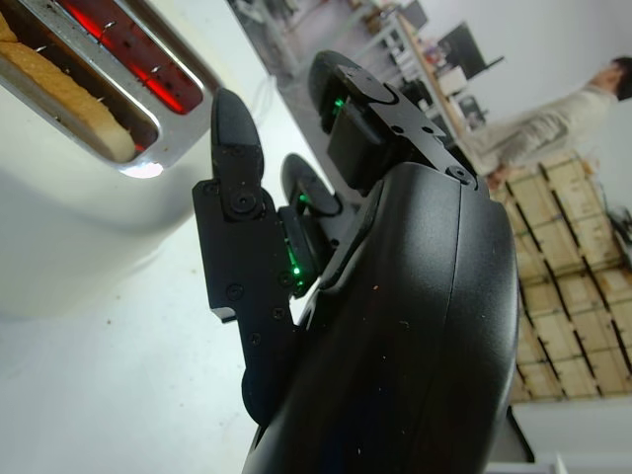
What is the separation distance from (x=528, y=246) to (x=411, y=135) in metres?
2.971

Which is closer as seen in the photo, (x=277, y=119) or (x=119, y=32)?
(x=119, y=32)

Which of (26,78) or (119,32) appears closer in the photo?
(26,78)

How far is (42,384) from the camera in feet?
0.590

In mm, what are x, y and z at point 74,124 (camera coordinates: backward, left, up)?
(-103, 81, 37)

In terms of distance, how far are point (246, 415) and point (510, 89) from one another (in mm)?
3268

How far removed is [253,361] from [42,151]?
0.091m

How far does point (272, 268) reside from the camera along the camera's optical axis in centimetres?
7.6

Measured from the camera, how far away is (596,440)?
2333mm

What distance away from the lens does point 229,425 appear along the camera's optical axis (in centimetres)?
25.7

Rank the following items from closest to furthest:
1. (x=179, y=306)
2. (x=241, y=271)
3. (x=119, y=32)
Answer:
1. (x=241, y=271)
2. (x=119, y=32)
3. (x=179, y=306)

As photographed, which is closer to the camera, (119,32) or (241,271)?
(241,271)

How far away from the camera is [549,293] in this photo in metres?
2.423

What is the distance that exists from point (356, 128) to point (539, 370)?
3.387 metres

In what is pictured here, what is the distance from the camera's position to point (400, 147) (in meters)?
0.092

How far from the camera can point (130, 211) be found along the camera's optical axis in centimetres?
10.8

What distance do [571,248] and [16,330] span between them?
10.203 feet

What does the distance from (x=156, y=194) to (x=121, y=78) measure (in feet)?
0.161

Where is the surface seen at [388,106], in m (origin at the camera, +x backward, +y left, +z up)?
(-0.098, -0.027, 0.041)

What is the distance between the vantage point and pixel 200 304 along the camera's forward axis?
0.276 m

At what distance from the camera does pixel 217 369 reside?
0.874 feet

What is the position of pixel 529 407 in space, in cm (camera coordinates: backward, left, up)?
(-259.5, -199.6, -156.7)

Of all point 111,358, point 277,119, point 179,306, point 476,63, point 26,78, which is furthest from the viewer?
point 476,63
